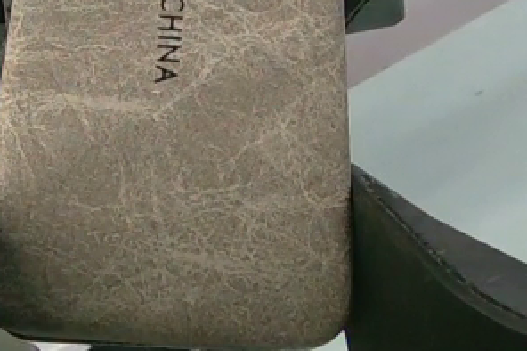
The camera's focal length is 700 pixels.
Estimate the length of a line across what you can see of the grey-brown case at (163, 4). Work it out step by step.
Real span ≈ 6.4 cm
Endpoints: (15, 3), (341, 7)
Span in pixels = √((341 - 15)² + (7 - 3)²) = 326 px
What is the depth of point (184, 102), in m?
0.128
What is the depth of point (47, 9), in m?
0.133
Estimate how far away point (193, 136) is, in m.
0.126
